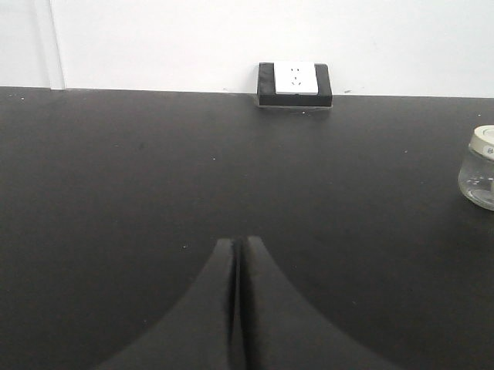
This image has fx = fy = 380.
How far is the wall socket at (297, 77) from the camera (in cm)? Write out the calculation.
Real size ≈ 8.5 cm
Edge pixels: (275, 77), (316, 77)
Apparent size = 316 - 275 = 41 px
Depth = focal length * real size / apparent size = 380 * 8.5 / 41 = 78.8 cm
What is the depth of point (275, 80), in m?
0.776
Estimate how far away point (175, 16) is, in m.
0.770
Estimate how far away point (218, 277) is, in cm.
8.9
